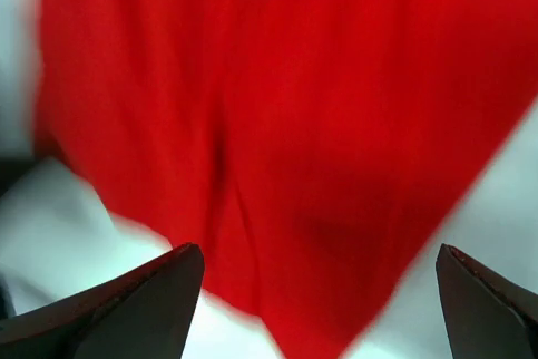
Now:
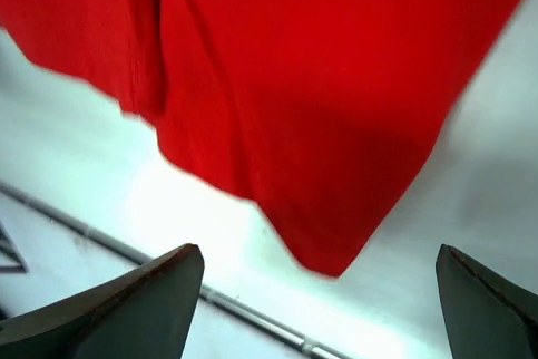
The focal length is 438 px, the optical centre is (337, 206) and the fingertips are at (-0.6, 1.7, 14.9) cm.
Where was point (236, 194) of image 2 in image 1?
[247, 312]
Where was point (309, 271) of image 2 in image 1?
out of view
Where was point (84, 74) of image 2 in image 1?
[146, 220]
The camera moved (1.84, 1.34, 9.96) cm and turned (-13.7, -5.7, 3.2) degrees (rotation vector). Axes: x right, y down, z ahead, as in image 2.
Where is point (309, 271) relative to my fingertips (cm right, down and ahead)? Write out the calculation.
In image 1: out of view, so can't triangulate
Depth by eye: about 19.7 cm
Right of the camera = (x - centre x) * depth / focal length = (309 - 337) * 19.7 / 438 = -1.3 cm
Down from the camera = (y - centre y) * depth / focal length = (271 - 206) * 19.7 / 438 = 2.9 cm
Offset = (right, down, depth) - fingertips = (-1.3, 2.9, 19.7) - (-0.6, 1.7, 14.9) = (-0.7, 1.2, 4.8) cm
Would closing now pinch that exact spot? no
